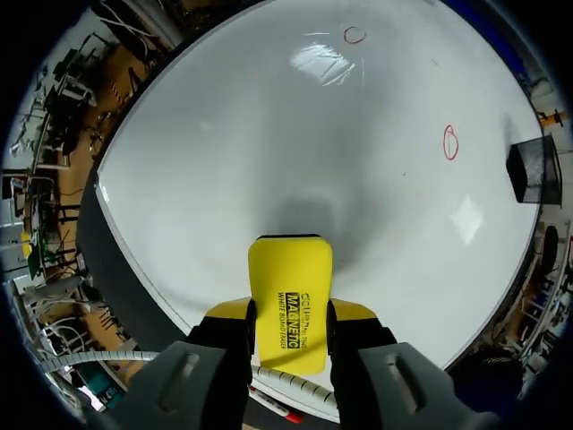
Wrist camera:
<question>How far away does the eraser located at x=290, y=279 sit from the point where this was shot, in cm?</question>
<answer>Approx. 9.7 cm.</answer>
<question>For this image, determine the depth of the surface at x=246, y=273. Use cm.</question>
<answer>Approx. 15.3 cm.</answer>
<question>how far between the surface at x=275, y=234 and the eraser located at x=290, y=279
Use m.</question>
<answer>Approx. 0.057 m.</answer>
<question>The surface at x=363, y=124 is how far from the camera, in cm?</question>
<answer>Approx. 13.6 cm.</answer>
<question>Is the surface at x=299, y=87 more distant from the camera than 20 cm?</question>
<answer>No.</answer>
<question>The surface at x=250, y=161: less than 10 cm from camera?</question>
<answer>No.</answer>
